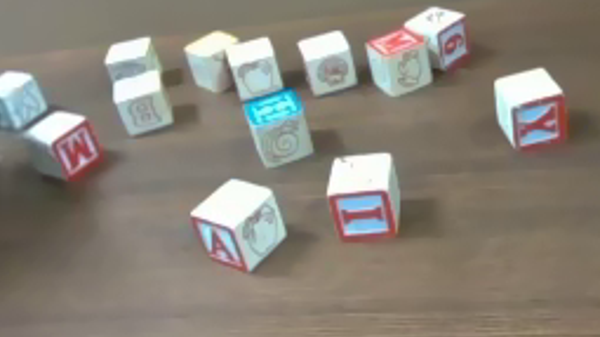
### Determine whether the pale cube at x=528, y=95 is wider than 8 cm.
no

